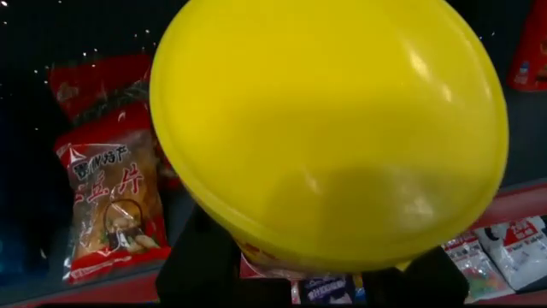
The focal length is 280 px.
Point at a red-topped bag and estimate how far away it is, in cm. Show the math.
Location: (105, 151)
Endpoints: (95, 121), (118, 267)
Span in the image = sqrt((118 - 95)**2 + (267 - 121)**2) = 148 px
Physical span ~ 25.5 cm
Depth = focal length * physical span / span in the image = 280 * 25.5 / 148 = 48.2 cm
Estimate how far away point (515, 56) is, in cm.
44.5
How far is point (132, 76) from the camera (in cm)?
52.1
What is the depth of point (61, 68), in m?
0.521
